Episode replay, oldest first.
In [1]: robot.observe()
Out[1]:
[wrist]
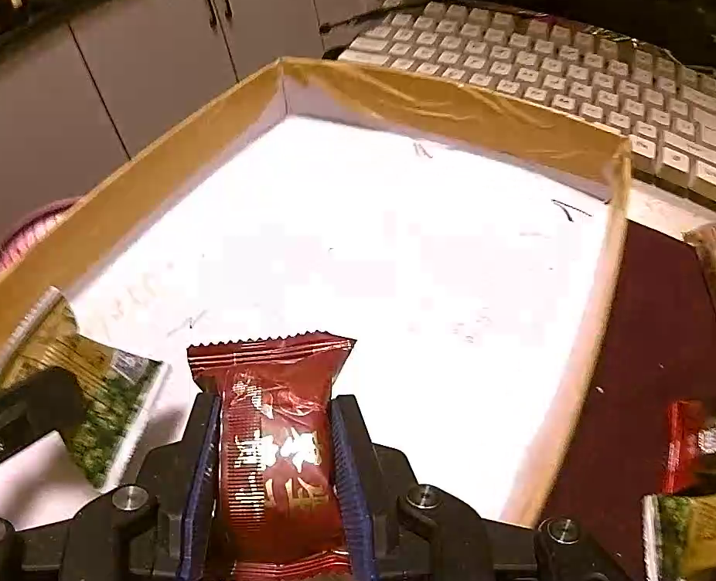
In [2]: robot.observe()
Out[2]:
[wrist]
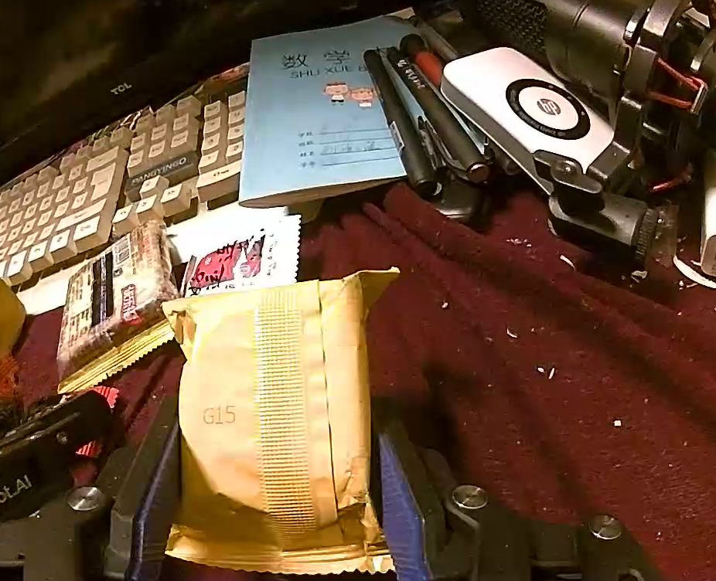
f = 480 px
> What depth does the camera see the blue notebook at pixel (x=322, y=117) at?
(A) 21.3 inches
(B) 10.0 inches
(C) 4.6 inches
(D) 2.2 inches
B
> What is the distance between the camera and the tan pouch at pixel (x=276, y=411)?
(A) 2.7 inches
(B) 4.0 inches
B
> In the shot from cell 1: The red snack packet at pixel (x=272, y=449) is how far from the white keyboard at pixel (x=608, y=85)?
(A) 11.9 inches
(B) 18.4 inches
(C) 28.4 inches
A
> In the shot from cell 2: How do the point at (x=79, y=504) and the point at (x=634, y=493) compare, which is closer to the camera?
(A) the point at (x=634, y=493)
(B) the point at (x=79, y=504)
B
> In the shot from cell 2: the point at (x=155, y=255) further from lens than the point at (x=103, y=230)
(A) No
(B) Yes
A
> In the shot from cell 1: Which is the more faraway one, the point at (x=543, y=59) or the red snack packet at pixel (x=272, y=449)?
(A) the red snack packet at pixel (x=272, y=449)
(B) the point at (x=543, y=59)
B
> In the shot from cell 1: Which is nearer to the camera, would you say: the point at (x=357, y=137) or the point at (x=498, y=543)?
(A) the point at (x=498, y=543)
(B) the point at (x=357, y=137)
A
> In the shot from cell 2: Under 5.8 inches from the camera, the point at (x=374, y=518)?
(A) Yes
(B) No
A
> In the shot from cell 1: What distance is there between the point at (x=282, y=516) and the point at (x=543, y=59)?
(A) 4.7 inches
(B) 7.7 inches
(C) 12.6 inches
C
